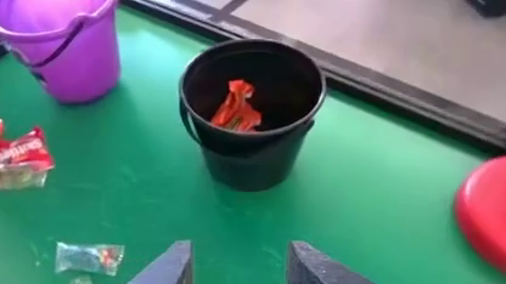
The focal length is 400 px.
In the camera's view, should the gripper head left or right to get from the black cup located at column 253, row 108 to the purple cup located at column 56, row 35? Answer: Left.
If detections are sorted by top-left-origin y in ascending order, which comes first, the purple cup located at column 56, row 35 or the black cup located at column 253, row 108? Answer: The purple cup.
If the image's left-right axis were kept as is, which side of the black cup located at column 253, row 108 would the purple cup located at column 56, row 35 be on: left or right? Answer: Left.
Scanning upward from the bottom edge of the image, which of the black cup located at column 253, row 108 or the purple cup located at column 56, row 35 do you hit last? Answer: The purple cup.
